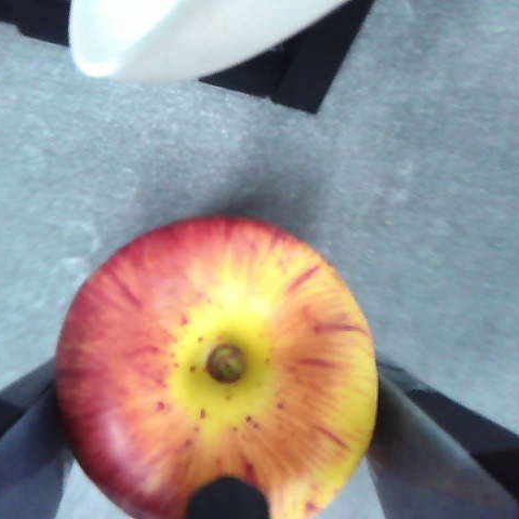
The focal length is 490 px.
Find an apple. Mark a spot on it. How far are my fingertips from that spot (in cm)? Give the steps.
Where the fingertips would meet: pixel (220, 352), depth: about 13.4 cm
Apple: pixel (215, 357), depth: about 9.2 cm
Forward = object depth - fingertip depth = 9.2 - 13.4 = -4.2 cm
Right of the fingertips: about -0.1 cm
Down from the fingertips: about -0.7 cm
Distance = sqrt(forward^2 + right^2 + down^2) = sqrt((-4.2)^2 + (-0.1)^2 + (-0.7)^2) = 4.3 cm
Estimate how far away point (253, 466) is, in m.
0.087
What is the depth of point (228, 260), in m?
0.096
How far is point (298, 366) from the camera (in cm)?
9.3
